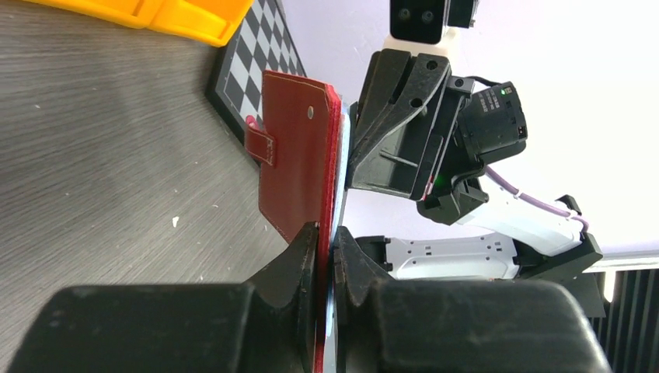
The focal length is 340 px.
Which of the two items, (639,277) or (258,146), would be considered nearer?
(258,146)

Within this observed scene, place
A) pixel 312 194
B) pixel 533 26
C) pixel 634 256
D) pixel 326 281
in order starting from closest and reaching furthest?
pixel 326 281, pixel 312 194, pixel 533 26, pixel 634 256

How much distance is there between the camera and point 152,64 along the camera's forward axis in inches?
11.46

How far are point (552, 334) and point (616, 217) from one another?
0.996m

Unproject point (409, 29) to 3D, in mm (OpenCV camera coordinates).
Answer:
(61, -120, 253)

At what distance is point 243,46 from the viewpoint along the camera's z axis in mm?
428

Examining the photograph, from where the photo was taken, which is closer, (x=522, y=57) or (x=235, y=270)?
(x=235, y=270)

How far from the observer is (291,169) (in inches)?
6.03

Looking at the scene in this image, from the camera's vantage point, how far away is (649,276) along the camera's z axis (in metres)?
2.523

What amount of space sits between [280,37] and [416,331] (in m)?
0.614

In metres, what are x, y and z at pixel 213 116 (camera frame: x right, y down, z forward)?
(-0.130, -0.080, 0.375)

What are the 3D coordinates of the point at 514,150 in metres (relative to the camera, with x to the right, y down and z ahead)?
(0.175, -0.035, 0.315)

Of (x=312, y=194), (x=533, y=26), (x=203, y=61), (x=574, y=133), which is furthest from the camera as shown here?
(x=574, y=133)

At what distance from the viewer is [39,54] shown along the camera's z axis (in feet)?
0.651

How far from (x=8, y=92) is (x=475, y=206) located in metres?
0.393

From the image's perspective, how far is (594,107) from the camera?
69.4 centimetres

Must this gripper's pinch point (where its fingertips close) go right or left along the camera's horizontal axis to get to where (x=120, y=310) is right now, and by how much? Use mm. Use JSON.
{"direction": "left", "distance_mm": 17}

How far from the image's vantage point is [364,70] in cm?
72.8

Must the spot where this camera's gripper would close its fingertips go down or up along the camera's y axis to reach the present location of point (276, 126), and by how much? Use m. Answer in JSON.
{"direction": "up", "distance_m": 0.047}

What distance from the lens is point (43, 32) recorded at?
0.203 metres

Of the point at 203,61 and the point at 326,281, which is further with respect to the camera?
the point at 203,61

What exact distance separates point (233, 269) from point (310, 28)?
548 millimetres

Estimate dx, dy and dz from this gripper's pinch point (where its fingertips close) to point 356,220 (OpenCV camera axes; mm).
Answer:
(74, 69, 742)

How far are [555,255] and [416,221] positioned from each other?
1.373 ft

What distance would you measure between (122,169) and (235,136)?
7.20 inches

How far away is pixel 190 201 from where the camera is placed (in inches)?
12.54

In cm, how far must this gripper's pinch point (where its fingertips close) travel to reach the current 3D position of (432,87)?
13.3
